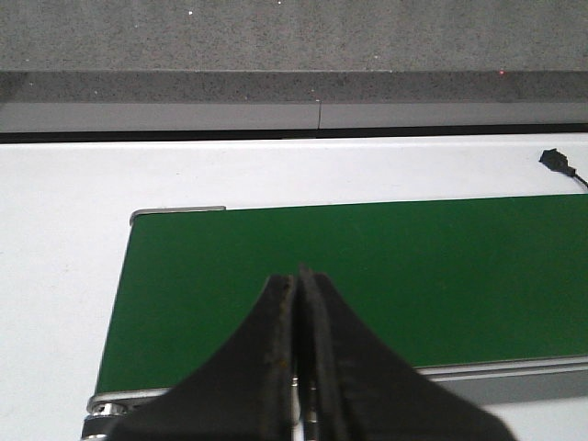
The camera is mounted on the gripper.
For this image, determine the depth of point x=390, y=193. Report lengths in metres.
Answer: About 0.508 m.
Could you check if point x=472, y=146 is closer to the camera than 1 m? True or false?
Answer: True.
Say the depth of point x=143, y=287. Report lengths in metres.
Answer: About 0.330 m.
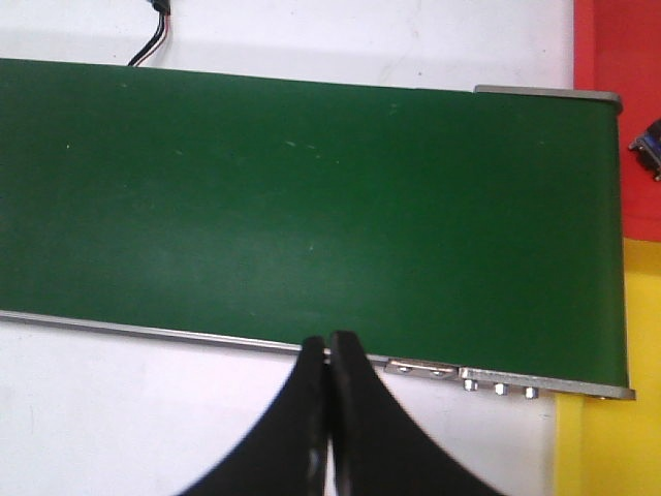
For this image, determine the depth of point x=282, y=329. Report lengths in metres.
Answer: About 0.251 m.
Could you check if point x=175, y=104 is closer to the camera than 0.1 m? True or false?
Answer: False.
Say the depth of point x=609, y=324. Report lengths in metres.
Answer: About 0.242 m.
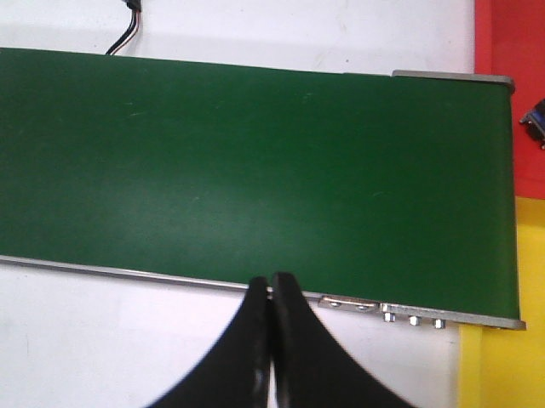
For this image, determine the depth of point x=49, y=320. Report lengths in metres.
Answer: About 0.317 m.
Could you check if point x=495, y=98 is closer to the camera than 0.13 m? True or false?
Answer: False.
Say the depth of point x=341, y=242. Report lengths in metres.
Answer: About 0.252 m.
